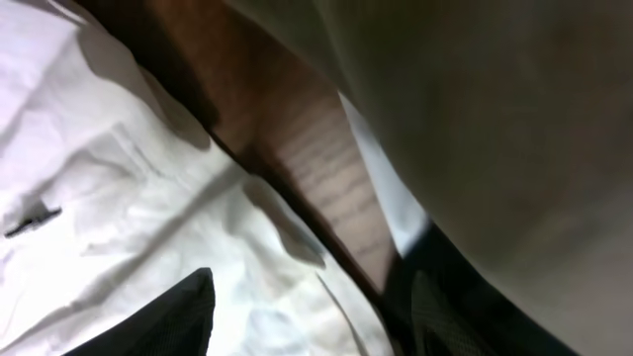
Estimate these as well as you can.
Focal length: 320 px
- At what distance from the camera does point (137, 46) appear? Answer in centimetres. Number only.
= 10.5
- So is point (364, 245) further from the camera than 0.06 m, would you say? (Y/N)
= Y.
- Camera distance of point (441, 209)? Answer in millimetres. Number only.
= 93
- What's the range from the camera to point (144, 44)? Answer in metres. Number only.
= 0.104
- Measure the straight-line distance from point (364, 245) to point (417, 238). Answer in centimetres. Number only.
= 2.5
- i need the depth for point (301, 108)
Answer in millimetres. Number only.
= 104
